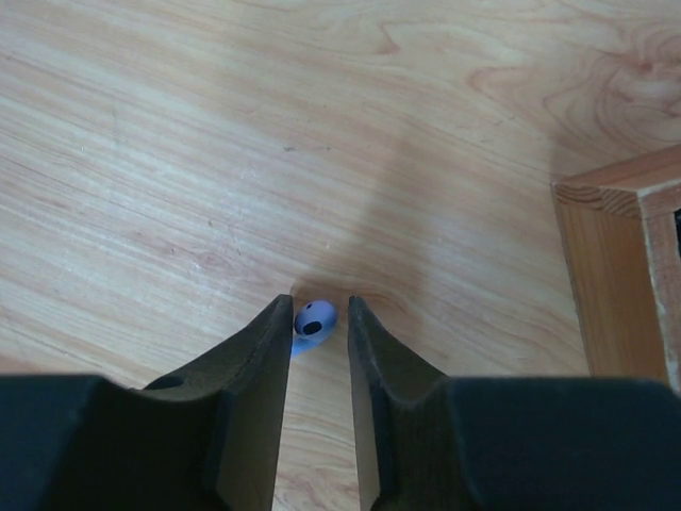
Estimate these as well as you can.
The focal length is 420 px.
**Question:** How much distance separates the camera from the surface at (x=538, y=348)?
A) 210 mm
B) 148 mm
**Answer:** B)

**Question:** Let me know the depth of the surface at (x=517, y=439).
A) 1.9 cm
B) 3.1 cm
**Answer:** B)

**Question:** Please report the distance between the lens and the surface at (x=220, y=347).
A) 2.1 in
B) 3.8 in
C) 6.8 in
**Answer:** B)

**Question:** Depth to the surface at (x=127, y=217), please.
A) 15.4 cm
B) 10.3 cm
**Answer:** A)

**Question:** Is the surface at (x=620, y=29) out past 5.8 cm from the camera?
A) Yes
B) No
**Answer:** A)

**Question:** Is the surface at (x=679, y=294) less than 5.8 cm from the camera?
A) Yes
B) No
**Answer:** B)

